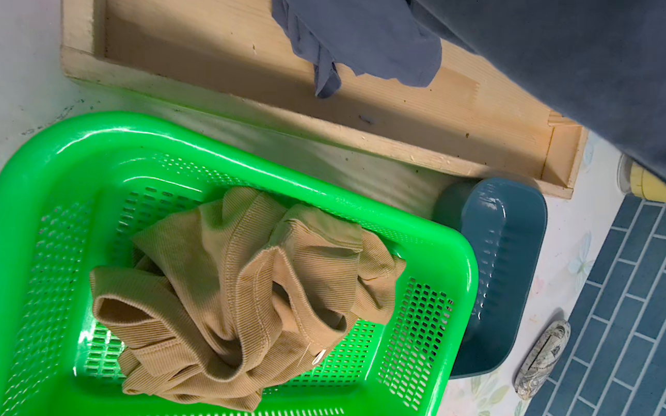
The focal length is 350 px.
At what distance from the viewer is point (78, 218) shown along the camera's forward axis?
0.273 m

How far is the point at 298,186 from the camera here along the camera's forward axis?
26.8 cm

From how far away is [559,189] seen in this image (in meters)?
0.458

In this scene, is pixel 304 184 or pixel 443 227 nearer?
pixel 304 184

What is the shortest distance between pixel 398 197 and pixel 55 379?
1.125 ft

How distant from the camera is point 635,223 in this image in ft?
2.139

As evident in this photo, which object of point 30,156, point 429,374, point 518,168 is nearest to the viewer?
point 30,156

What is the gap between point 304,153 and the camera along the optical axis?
358 mm

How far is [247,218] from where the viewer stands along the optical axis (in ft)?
0.891

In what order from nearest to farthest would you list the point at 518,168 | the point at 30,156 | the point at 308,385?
the point at 30,156 → the point at 308,385 → the point at 518,168

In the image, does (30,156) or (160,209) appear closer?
(30,156)

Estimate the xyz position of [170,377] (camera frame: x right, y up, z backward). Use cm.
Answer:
(-12.8, -12.9, -28.9)

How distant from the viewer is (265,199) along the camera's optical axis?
10.96 inches

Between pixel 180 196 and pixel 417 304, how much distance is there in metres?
0.269

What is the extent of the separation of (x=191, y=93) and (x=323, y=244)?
14.2 cm

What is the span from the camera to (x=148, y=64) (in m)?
0.299

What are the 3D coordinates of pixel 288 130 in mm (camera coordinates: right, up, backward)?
(-35, 59, -311)

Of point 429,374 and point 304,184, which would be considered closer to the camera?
point 304,184

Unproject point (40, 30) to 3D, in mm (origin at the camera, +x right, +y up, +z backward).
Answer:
(-192, 109, -277)

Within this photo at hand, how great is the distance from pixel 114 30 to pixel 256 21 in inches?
3.99

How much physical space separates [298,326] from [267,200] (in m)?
0.099

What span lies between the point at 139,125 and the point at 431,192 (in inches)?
12.25

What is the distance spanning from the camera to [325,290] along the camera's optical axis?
294mm
